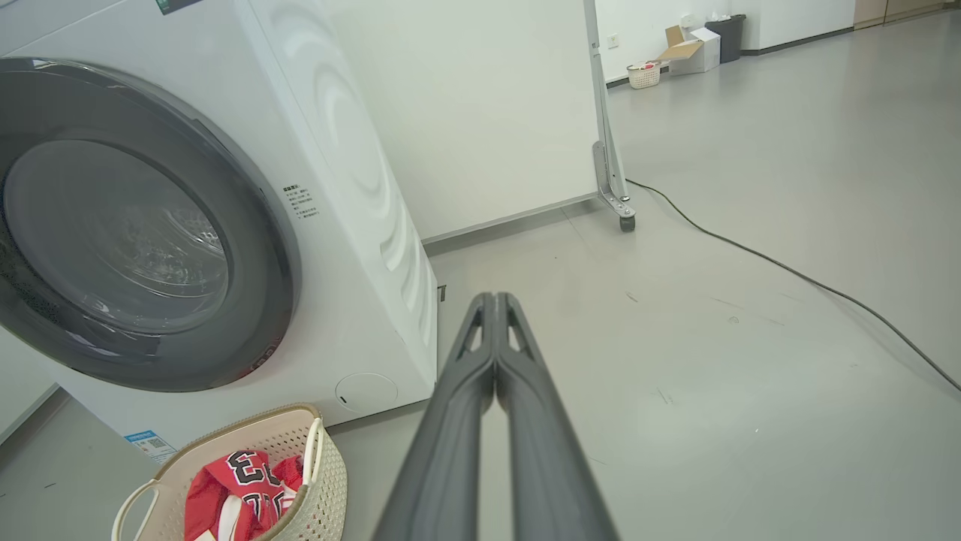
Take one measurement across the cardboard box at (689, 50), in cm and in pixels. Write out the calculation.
Physical span: about 40.0 cm
Opposite edges: (666, 50), (719, 52)
Span in pixels = sqrt((719 - 666)^2 + (52 - 50)^2) = 53 px
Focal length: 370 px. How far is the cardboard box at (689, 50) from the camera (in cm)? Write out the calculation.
Distance = focal length * physical span / span in pixels = 370 * 40.0 / 53 = 279.2 cm
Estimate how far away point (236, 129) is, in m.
0.439
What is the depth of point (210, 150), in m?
0.416
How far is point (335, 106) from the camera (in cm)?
63.5
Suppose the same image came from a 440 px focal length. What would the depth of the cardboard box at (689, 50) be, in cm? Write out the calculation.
Distance = focal length * physical span / span in pixels = 440 * 40.0 / 53 = 332.1 cm
